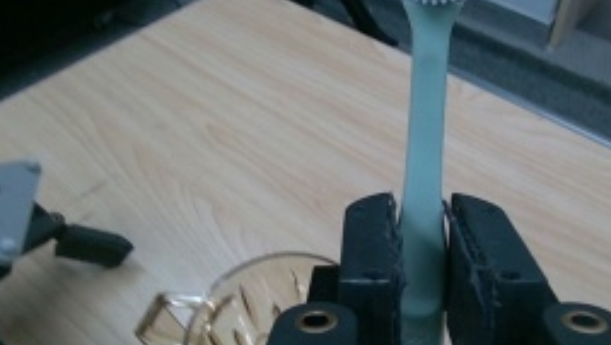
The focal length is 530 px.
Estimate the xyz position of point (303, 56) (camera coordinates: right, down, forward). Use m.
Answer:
(-0.001, -0.108, 0.504)

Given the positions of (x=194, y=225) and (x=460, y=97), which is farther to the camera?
(x=460, y=97)

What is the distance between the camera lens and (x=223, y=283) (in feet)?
0.741

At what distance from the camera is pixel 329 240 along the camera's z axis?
356mm

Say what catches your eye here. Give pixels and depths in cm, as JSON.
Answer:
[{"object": "toothbrush", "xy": [426, 121], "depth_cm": 10.1}, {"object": "mug", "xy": [233, 319], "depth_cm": 23.4}]

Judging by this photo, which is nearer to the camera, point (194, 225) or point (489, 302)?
point (489, 302)

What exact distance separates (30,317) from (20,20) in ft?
4.249

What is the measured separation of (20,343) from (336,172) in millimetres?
228

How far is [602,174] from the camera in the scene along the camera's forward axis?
373 mm

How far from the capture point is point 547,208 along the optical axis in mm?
356

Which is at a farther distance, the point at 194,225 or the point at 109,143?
the point at 109,143

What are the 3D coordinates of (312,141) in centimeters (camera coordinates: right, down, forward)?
(0.7, -2.5, 42.4)

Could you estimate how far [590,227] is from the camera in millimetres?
341

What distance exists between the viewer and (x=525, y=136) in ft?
1.343

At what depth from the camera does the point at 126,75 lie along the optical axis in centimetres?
50.2

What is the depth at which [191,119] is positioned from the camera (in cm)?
45.3

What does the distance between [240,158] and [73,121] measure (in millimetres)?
150

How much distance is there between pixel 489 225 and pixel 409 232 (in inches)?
0.64
